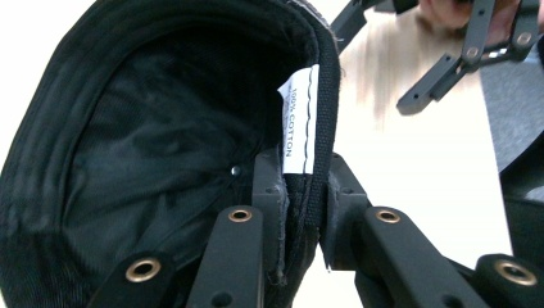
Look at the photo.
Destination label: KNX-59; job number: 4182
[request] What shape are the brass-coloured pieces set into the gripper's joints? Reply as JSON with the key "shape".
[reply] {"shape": "round"}
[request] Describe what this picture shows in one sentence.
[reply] A black gripper holds the edge of a black cap-like fabric item with a white tag, above a pale tabletop, while another black jointed mechanism and part of a hand appear at the upper right.
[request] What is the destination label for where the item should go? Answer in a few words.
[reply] KNX-59
[request] How far off is the point at (354, 132) from whoever took this picture? Measure in centimeters. Round it.
[reply] Around 22 centimeters.
[request] How far away from the viewer does the white care label @ (298, 121) sit? Measure in centimeters. Round it.
[reply] Approximately 9 centimeters.
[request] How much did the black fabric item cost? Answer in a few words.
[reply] Can't tell from the photo.
